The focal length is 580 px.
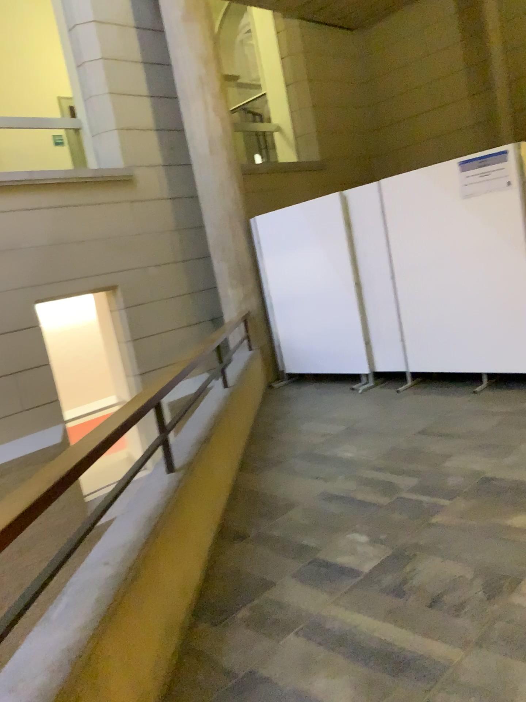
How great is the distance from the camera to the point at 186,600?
8.20ft

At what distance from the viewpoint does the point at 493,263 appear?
4754 mm

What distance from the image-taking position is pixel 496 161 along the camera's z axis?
4.57m

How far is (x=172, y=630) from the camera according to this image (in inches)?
90.1

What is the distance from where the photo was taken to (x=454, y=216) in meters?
4.87

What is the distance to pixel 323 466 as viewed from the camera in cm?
395

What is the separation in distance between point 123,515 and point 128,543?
241mm

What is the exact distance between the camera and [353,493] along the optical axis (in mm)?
3443

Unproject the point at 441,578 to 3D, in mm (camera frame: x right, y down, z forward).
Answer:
(748, 980, 2438)

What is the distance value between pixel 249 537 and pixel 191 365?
1.18 metres

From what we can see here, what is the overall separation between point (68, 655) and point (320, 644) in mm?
972

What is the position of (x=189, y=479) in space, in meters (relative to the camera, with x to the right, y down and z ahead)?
(-0.37, 0.70, 3.01)

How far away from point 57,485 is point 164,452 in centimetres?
151

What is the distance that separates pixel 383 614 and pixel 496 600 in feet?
1.40

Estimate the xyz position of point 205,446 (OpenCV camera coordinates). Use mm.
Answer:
(-336, 618, 3492)

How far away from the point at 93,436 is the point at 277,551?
129 cm

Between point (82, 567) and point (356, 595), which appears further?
point (356, 595)

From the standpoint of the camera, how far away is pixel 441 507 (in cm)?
306

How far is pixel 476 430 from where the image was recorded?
407 centimetres
